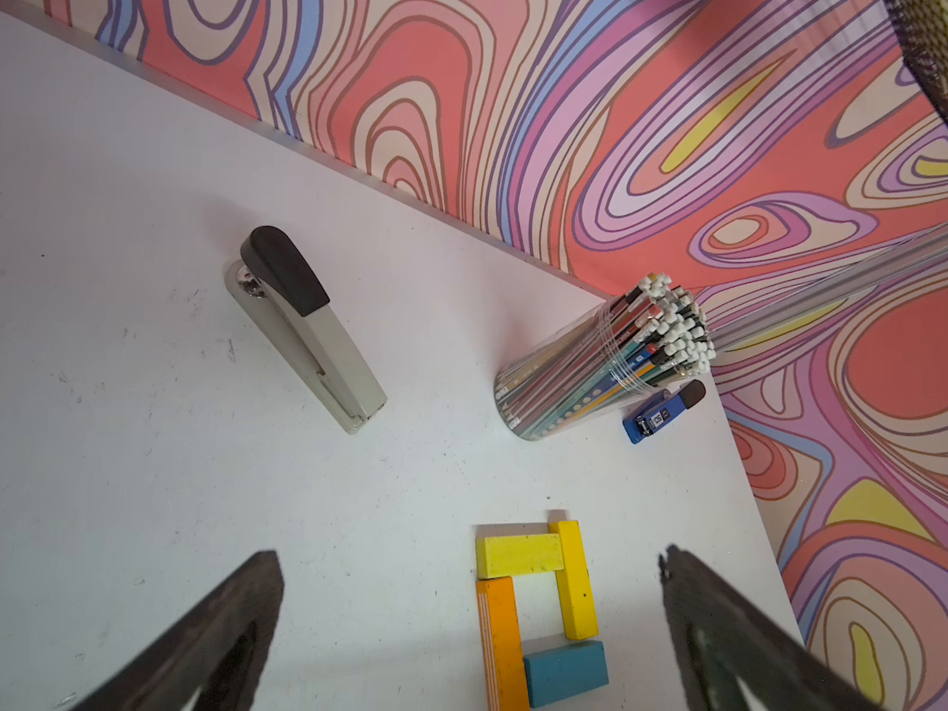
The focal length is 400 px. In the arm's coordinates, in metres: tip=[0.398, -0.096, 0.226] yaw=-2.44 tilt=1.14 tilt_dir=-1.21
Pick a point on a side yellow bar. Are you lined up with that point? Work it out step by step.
Side yellow bar: at (575, 588)
Going straight down, the gripper lands at: (264, 599)
Gap right in the picture ≈ 0.256 m
Gap up in the picture ≈ 0.012 m
Picture right, in the arm's axes = (cos(yaw), sin(yaw)) = (cos(-2.44), sin(-2.44)) = (-0.764, -0.645)
Picture up, in the arm's axes = (-sin(yaw), cos(yaw)) = (0.645, -0.764)
Move = gap right × picture right + gap up × picture up = 0.256 × (-0.764, -0.645) + 0.012 × (0.645, -0.764) = (-0.188, -0.174) m
Target = tip + move = (0.398, -0.096) + (-0.188, -0.174) = (0.210, -0.270) m
Distance to move = √((-0.188)² + (-0.174)²) = 0.256 m
Lined up (within 0.02 m)? 0.256 ≥ 0.02, so no
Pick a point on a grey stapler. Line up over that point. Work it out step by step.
Grey stapler: at (278, 292)
Going straight down, the gripper lands at: (264, 599)
Gap right in the picture ≈ -0.045 m, after correcting for the viewing angle (in raw pixels, the point is right of the landing spot)
Gap up in the picture ≈ 0.165 m
Picture right, in the arm's axes = (cos(yaw), sin(yaw)) = (cos(-2.44), sin(-2.44)) = (-0.764, -0.645)
Picture up, in the arm's axes = (-sin(yaw), cos(yaw)) = (0.645, -0.764)
Move = gap right × picture right + gap up × picture up = -0.045 × (-0.764, -0.645) + 0.165 × (0.645, -0.764) = (0.141, -0.097) m
Target = tip + move = (0.398, -0.096) + (0.141, -0.097) = (0.539, -0.193) m
Distance to move = √(0.141² + (-0.097)²) = 0.171 m
Lined up to begin with (within 0.02 m)? 0.171 ≥ 0.02, so no
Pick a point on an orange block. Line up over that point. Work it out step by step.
Orange block: at (503, 647)
Going straight down, the gripper lands at: (264, 599)
Gap right in the picture ≈ 0.173 m
Gap up in the picture ≈ -0.027 m
Picture right, in the arm's axes = (cos(yaw), sin(yaw)) = (cos(-2.44), sin(-2.44)) = (-0.764, -0.645)
Picture up, in the arm's axes = (-sin(yaw), cos(yaw)) = (0.645, -0.764)
Move = gap right × picture right + gap up × picture up = 0.173 × (-0.764, -0.645) + (-0.027) × (0.645, -0.764) = (-0.150, -0.091) m
Target = tip + move = (0.398, -0.096) + (-0.150, -0.091) = (0.248, -0.187) m
Distance to move = √((-0.150)² + (-0.091)²) = 0.175 m
Lined up to begin with (within 0.02 m)? 0.175 ≥ 0.02, so no
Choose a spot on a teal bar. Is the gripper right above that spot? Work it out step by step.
Teal bar: at (567, 670)
Going straight down, the gripper lands at: (264, 599)
Gap right in the picture ≈ 0.235 m
Gap up in the picture ≈ -0.043 m
Picture right, in the arm's axes = (cos(yaw), sin(yaw)) = (cos(-2.44), sin(-2.44)) = (-0.764, -0.645)
Picture up, in the arm's axes = (-sin(yaw), cos(yaw)) = (0.645, -0.764)
Move = gap right × picture right + gap up × picture up = 0.235 × (-0.764, -0.645) + (-0.043) × (0.645, -0.764) = (-0.207, -0.119) m
Target = tip + move = (0.398, -0.096) + (-0.207, -0.119) = (0.191, -0.215) m
Distance to move = √((-0.207)² + (-0.119)²) = 0.239 m
Lined up (within 0.02 m)? 0.239 ≥ 0.02, so no
